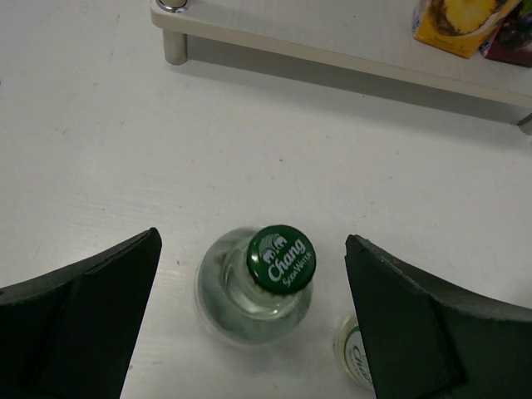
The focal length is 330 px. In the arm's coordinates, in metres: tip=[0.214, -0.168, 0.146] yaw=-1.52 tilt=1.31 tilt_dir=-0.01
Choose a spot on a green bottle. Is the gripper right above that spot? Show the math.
Green bottle: at (253, 276)
Spot straight below the gripper: (251, 240)
Offset right in the picture ~ -0.004 m
Offset up in the picture ~ -0.022 m
Picture right, in the arm's axes = (cos(yaw), sin(yaw)) = (cos(-1.52), sin(-1.52)) = (0.051, -0.999)
Picture up, in the arm's axes = (-sin(yaw), cos(yaw)) = (0.999, 0.051)
Move = offset right * picture right + offset up * picture up = -0.004 * (0.051, -0.999) + (-0.022) * (0.999, 0.051) = (-0.022, 0.003) m
New position = tip + move = (0.214, -0.168) + (-0.022, 0.003) = (0.192, -0.165) m
Distance to move = sqrt((-0.022)**2 + 0.003**2) = 0.022 m
Lined up (within 0.02 m)? 0.022 >= 0.02, so no
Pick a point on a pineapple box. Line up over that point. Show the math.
Pineapple box: at (455, 27)
Spot straight below the gripper: (251, 240)
Offset right in the picture ~ 0.207 m
Offset up in the picture ~ 0.252 m
Picture right, in the arm's axes = (cos(yaw), sin(yaw)) = (cos(-1.52), sin(-1.52)) = (0.051, -0.999)
Picture up, in the arm's axes = (-sin(yaw), cos(yaw)) = (0.999, 0.051)
Move = offset right * picture right + offset up * picture up = 0.207 * (0.051, -0.999) + 0.252 * (0.999, 0.051) = (0.262, -0.194) m
New position = tip + move = (0.214, -0.168) + (0.262, -0.194) = (0.476, -0.362) m
Distance to move = sqrt(0.262**2 + (-0.194)**2) = 0.326 m
Lined up before moving (within 0.02 m)? 0.326 >= 0.02, so no
